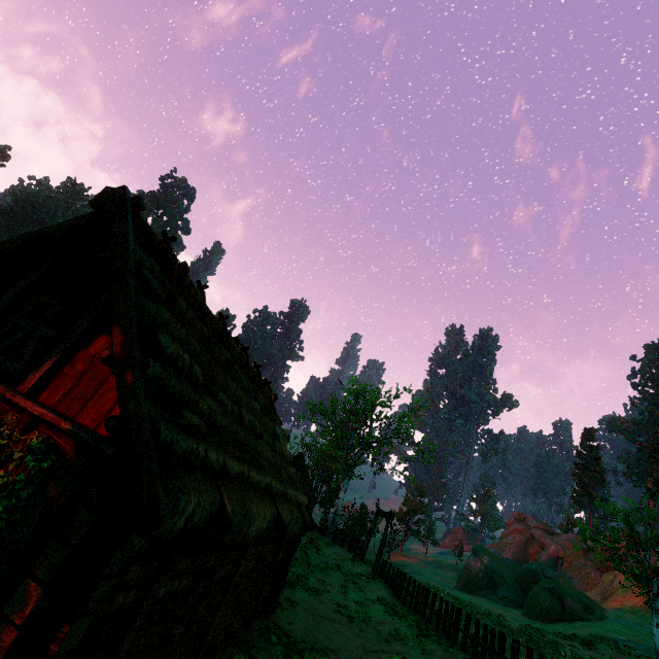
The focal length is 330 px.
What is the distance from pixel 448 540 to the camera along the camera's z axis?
75625mm

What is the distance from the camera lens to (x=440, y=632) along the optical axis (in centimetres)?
1386

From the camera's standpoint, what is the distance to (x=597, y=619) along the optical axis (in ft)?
96.2

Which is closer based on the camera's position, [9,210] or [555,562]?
[555,562]

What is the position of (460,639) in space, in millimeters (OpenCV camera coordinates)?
(5746, 13588, 14422)

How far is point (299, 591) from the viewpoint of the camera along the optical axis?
15.8m

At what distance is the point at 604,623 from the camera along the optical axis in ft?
93.5

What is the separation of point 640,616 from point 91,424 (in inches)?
1866

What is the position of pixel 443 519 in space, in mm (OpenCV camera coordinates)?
(25985, 43386, 75250)

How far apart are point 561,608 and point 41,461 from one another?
43543mm

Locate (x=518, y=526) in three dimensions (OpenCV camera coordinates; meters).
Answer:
(28.92, 30.18, 50.44)

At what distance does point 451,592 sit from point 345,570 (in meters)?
19.3

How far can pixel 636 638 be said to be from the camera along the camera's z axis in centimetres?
2523

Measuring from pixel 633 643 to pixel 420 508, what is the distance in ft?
112

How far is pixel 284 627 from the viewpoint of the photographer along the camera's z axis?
1209cm

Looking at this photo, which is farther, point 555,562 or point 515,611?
point 555,562

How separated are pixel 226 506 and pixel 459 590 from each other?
43446 millimetres

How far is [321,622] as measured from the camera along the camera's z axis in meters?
13.6

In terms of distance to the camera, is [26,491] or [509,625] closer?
[26,491]

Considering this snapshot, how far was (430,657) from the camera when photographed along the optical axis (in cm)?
1191

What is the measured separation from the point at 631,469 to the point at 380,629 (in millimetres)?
72383

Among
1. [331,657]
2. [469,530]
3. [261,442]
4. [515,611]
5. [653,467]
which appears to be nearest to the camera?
[261,442]

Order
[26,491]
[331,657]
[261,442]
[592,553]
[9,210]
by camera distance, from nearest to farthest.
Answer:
[26,491]
[261,442]
[331,657]
[592,553]
[9,210]
